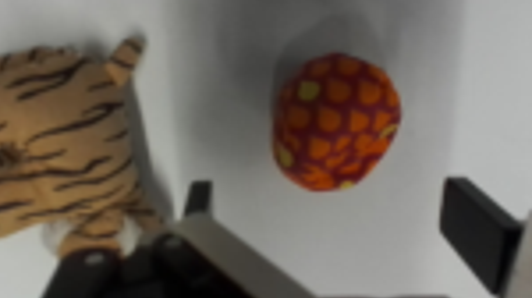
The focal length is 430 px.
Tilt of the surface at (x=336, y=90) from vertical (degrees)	59°
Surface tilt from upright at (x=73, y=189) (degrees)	63°
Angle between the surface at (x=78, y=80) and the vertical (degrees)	31°
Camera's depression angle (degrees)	71°
